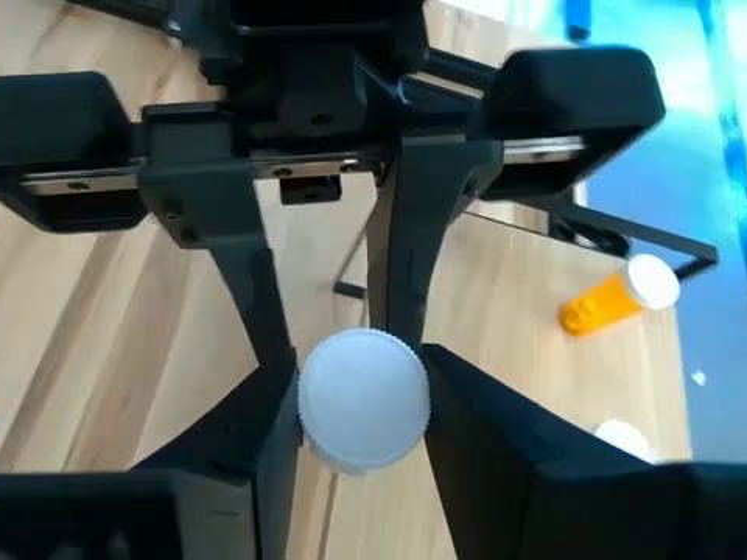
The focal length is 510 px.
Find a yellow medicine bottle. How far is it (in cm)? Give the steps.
Pixel: (638, 288)
Endpoints: (559, 312), (673, 274)
Apparent size = √((673 − 559)² + (312 − 274)²) = 120 px
Actual size ≈ 6.2 cm
Depth = focal length × actual size ÷ apparent size = 510 × 6.2 ÷ 120 = 26.4 cm
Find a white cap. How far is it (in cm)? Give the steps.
Pixel: (361, 381)
Endpoints: (343, 331), (385, 465)
Apparent size = √((385 − 343)² + (465 − 331)²) = 140 px
Actual size ≈ 2.6 cm
Depth = focal length × actual size ÷ apparent size = 510 × 2.6 ÷ 140 = 9.5 cm
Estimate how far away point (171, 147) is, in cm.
14.1
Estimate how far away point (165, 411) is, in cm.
37.7
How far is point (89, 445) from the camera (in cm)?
35.8
